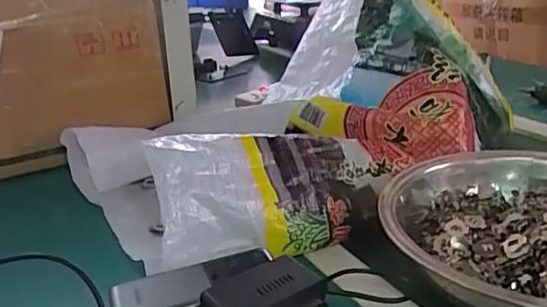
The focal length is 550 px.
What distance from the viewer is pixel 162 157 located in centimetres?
48.4

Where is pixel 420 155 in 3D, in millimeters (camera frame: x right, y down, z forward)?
(166, 3, 631)

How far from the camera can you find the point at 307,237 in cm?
52.5

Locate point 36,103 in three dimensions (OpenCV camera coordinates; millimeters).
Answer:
(-323, -68, 748)

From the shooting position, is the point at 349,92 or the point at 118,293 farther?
the point at 349,92

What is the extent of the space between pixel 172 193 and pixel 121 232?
15.0cm

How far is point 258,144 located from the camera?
0.547 metres

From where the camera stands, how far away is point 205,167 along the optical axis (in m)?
0.493

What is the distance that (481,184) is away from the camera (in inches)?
22.17

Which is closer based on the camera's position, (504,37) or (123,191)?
(123,191)

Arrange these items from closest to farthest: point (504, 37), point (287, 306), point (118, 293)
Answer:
point (287, 306), point (118, 293), point (504, 37)

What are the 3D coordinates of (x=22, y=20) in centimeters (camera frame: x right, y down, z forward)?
(-32.5, -17.1, 71.2)

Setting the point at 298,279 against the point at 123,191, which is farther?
the point at 123,191

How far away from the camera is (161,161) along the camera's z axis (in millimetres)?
482

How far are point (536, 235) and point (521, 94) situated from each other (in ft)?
1.884

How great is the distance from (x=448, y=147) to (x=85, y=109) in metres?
0.485

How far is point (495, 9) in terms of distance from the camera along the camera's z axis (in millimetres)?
2468

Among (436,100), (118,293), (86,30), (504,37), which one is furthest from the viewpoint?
(504,37)

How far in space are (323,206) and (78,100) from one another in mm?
412

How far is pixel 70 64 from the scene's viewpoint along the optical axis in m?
0.758

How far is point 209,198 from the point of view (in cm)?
48.4

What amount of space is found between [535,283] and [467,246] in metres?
0.066

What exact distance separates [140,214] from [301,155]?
0.199m
